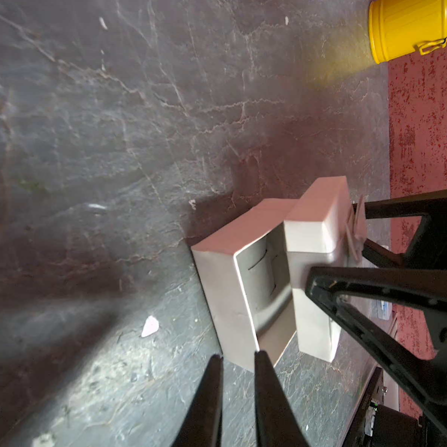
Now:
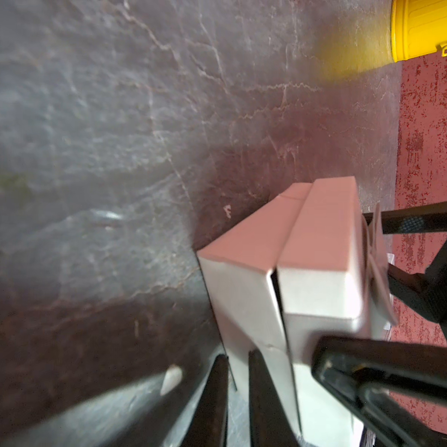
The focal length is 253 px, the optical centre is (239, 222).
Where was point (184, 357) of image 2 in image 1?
[159, 312]
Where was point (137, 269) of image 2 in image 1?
[119, 244]
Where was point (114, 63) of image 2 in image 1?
[97, 107]
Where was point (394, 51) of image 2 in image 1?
[374, 54]
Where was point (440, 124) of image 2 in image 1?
[430, 118]
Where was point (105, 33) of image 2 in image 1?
[90, 89]
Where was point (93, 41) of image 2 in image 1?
[82, 95]
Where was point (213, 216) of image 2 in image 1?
[180, 208]
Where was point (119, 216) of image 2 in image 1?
[104, 207]
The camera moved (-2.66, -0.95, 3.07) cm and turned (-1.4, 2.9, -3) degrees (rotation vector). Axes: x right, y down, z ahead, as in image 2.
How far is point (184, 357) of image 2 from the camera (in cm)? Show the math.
Match in image 1: (159, 312)
Lens distortion: small, but non-square pixels can throw off triangulation
Estimated depth ≈ 8.9 cm
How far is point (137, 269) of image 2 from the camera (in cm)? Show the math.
Match in image 1: (119, 244)
Lens distortion: small
With the camera's turn undone = (119, 244) rotated by (1.4, -2.9, 3) degrees = (102, 231)
Parallax in y = 231 − 269 = -38 px
Pixels from centre = 231 − 222 = 9 px
Depth = (focal length × move down − pixels from centre × move ahead) / parallax = (253 × (-0.95) − 9 × 3.07) / (-38) = (-240.35 − 27.63) / (-38) = -267.98 / (-38) = 7.1 cm
